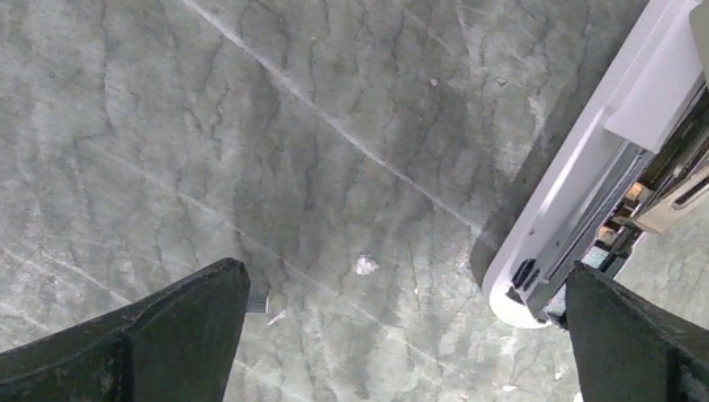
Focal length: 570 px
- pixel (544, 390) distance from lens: 18.8 cm
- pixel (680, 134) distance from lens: 13.5 cm
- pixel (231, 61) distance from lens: 14.3 cm
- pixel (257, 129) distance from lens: 15.0 cm
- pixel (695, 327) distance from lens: 9.0 cm
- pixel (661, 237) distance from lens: 17.0 cm
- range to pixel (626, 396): 9.6 cm
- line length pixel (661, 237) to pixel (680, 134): 4.8 cm
